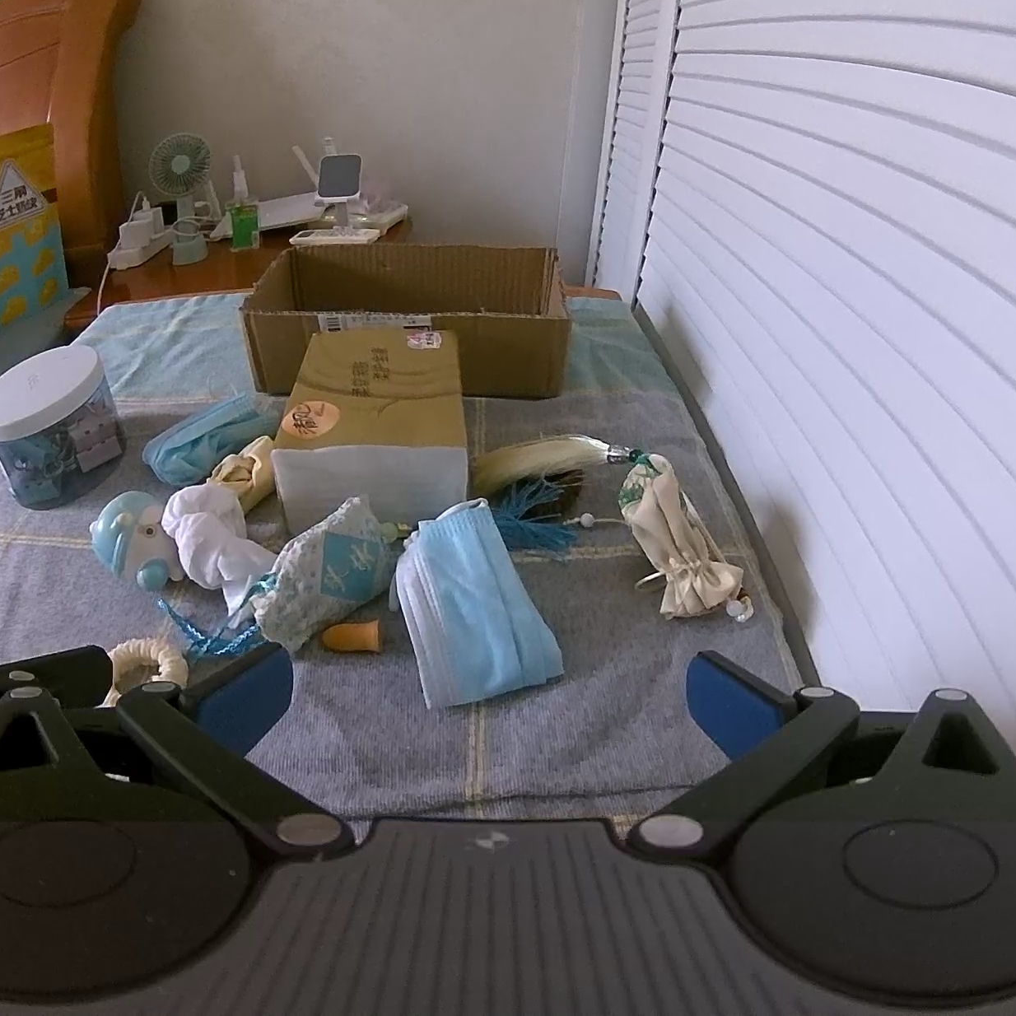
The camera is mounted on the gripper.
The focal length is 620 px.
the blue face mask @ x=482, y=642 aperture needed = 2 in
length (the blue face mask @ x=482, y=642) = 3 in
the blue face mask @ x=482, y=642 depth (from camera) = 10 in
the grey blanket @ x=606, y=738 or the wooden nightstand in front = the grey blanket
